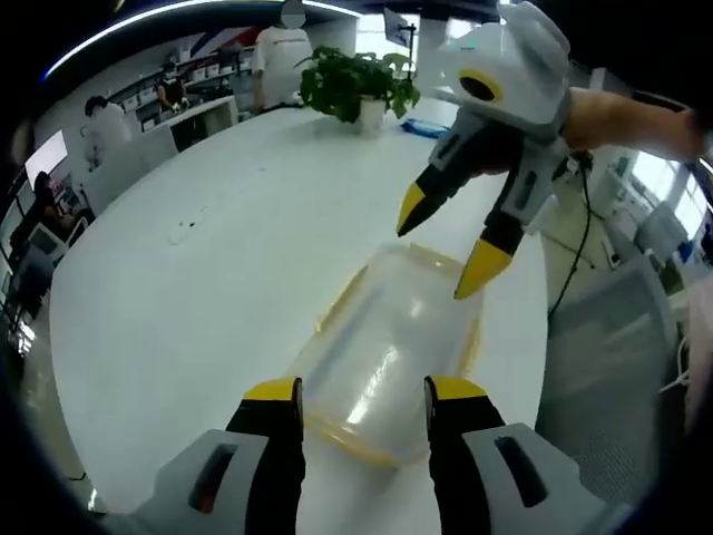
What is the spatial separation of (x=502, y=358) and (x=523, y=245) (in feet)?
0.740

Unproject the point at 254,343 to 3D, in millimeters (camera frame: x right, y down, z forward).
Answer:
(-116, 80, 222)

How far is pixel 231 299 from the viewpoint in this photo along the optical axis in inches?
10.03

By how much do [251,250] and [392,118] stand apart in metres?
0.829

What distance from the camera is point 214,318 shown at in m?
0.236

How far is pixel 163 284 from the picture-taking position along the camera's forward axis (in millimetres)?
259

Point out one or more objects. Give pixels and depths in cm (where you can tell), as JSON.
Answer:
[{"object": "table", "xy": [201, 279], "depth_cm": 27.1}, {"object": "lidded clear container", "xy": [384, 357]}]

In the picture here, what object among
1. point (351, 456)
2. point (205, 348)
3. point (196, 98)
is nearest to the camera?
point (351, 456)

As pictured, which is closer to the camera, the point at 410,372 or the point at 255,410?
the point at 255,410

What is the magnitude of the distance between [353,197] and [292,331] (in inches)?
10.12

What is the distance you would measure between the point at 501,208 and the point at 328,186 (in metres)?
0.352

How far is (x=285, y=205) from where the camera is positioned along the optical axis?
14.97 inches

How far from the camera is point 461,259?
1.037ft

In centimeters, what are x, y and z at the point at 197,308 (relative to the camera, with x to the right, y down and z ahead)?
(-20.9, 5.1, 24.2)

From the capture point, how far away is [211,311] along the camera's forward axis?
241 mm

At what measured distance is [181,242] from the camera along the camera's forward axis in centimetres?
31.7

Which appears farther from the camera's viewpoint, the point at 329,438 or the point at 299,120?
the point at 299,120

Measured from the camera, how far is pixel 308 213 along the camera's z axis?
368 millimetres
